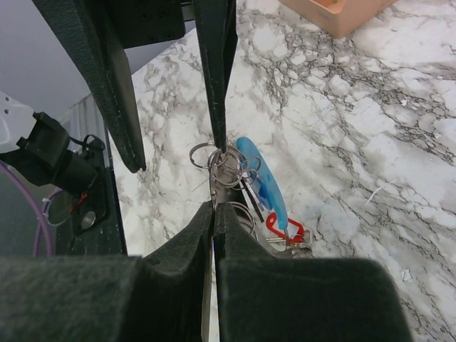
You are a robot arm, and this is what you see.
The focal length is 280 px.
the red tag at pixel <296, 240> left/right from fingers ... 0.078m to the right
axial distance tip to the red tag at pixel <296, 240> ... 0.050m
